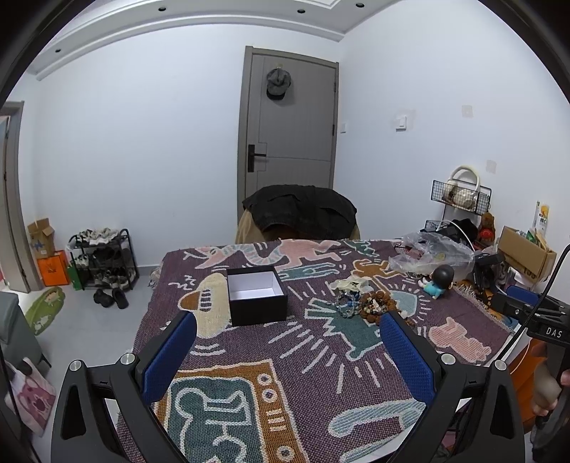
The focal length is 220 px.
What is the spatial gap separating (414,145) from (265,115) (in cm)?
119.2

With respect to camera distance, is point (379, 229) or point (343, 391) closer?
point (343, 391)

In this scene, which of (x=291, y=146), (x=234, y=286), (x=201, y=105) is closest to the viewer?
(x=234, y=286)

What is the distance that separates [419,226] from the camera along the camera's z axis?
3.541ft

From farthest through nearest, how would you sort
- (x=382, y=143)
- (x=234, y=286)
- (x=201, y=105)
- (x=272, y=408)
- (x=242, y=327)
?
(x=201, y=105), (x=382, y=143), (x=234, y=286), (x=242, y=327), (x=272, y=408)

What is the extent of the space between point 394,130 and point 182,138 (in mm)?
1569

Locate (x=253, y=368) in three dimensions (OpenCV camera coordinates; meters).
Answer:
(-0.050, 0.180, 0.291)

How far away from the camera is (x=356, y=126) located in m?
1.52

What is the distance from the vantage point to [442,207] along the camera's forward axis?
2.961 feet

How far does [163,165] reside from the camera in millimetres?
1490

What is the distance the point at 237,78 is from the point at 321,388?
200.1 centimetres

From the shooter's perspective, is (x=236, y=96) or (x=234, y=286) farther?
(x=236, y=96)

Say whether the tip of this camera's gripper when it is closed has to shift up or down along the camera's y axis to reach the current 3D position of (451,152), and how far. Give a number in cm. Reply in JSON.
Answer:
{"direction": "up", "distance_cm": 50.4}

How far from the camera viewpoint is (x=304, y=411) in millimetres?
226

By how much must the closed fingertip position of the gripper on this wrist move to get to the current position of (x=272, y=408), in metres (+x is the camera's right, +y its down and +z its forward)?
(-0.019, 0.173, 0.098)

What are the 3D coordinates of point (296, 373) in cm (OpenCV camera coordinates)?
(1.5, 18.6, 28.7)

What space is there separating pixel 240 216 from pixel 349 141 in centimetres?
115.0

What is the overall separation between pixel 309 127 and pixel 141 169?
148.7 cm

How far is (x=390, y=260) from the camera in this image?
589 mm

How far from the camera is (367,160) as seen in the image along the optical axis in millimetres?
1463

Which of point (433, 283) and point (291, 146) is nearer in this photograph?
point (433, 283)

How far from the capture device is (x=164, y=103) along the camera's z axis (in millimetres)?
1278

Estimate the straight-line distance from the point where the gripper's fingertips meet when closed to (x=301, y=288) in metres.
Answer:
0.38

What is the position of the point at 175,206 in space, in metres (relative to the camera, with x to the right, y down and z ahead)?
(-0.938, -0.346, 1.656)

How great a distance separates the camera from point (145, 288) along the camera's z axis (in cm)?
160.9

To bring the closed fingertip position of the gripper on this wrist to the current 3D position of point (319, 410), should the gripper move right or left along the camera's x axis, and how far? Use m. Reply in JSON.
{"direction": "right", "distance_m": 0.043}

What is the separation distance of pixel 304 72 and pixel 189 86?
998mm
